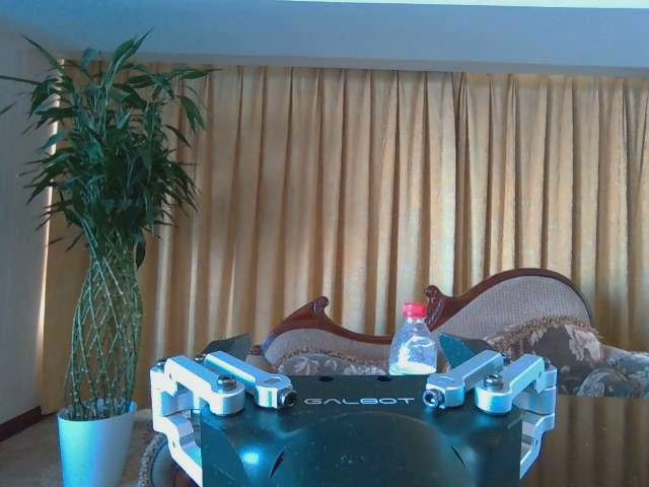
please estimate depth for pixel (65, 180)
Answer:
~1.82 meters
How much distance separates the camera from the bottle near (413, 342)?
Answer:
~0.54 meters
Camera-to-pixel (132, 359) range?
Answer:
~1.93 meters
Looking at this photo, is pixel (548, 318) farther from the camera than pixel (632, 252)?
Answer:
no
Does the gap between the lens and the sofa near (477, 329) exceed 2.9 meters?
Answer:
no
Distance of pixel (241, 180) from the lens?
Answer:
~2.62 meters
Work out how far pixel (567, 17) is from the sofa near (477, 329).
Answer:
~1.55 meters
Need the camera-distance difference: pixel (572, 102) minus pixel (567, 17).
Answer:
~0.74 meters
